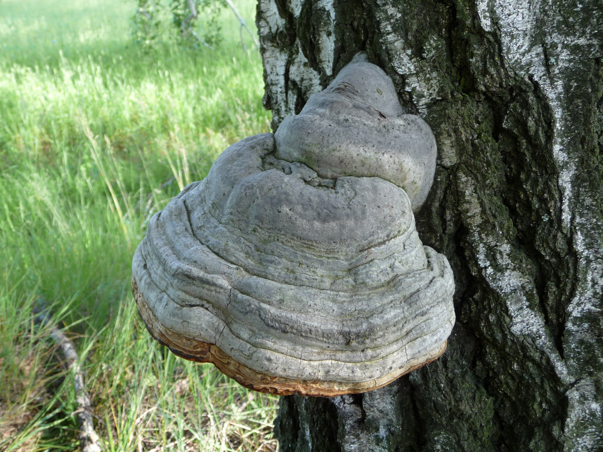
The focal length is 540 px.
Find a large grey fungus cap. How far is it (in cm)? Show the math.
Pixel: (298, 264)
Edge pixels: (134, 290), (441, 254)
Size in the image = √((441 - 134)² + (290 - 254)²) = 309 px
Physical size ≈ 24.0 cm
Distance = focal length × physical size / size in the image = 540 × 24.0 / 309 = 41.9 cm
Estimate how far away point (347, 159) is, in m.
0.448
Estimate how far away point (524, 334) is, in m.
0.528
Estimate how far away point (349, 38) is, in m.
0.524
